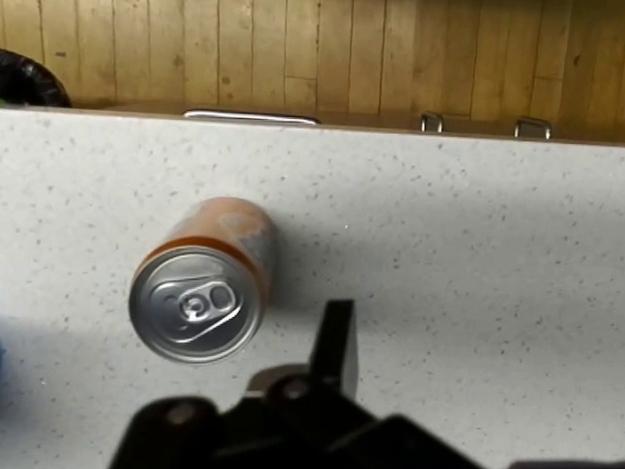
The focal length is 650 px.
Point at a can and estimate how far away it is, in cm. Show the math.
Location: (203, 275)
Edges: (145, 259), (267, 299)
Span in the image = sqrt((267 - 145)^2 + (299 - 259)^2) = 128 px
Actual span: about 5.2 cm
Distance from the camera = focal length * actual span / span in the image = 650 * 5.2 / 128 = 26.4 cm
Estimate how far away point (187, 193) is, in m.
0.362
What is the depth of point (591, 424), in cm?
43.8
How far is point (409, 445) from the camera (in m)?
0.091
